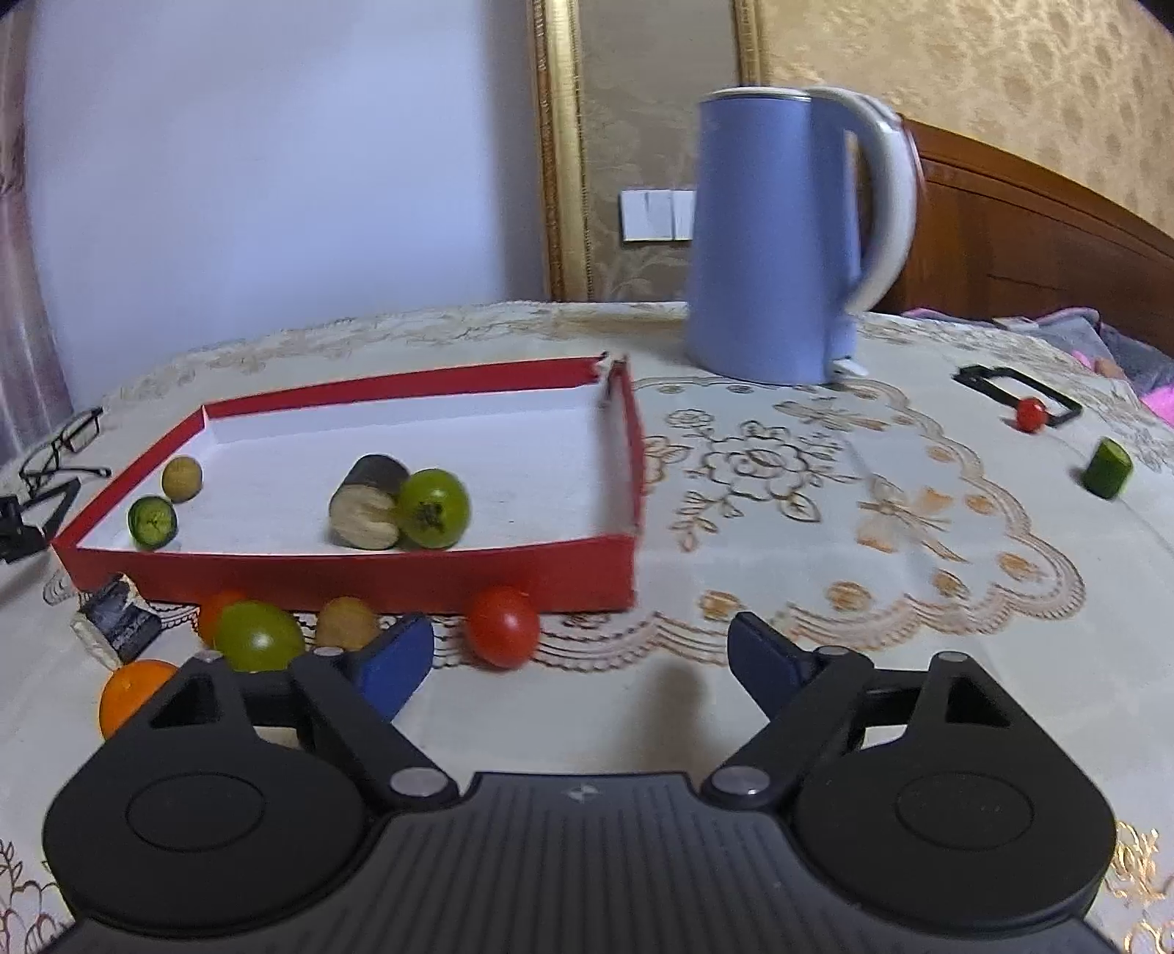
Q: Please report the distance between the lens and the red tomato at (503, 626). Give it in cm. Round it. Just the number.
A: 17
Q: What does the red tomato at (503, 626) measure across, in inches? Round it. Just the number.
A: 1
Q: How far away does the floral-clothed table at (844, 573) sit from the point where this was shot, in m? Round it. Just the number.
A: 0.20
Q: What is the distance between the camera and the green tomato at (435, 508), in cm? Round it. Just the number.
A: 22
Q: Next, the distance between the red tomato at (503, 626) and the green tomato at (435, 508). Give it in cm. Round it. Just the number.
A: 7
